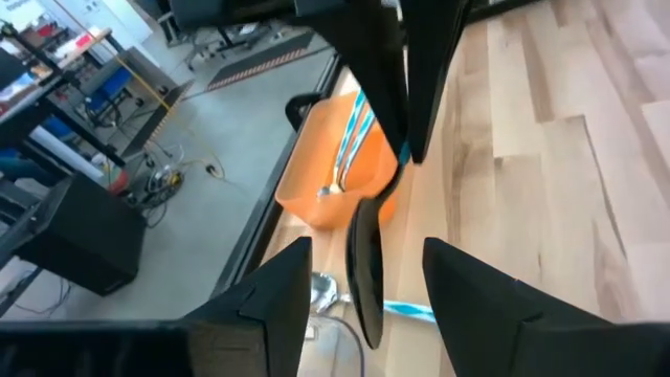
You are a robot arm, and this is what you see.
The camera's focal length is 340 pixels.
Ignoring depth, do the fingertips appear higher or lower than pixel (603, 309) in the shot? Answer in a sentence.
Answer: The fingertips are higher in the shot.
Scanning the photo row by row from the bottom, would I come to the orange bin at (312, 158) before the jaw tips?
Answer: No.
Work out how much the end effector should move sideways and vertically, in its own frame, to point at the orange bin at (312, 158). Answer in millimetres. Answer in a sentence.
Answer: The in-plane displacement from the gripper axis to the orange bin at (312, 158) amounts to 46mm left and 59mm down.
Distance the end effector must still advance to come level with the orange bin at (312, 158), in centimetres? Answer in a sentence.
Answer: The along-axis distance from the fingertips to the orange bin at (312, 158) works out to 35cm.
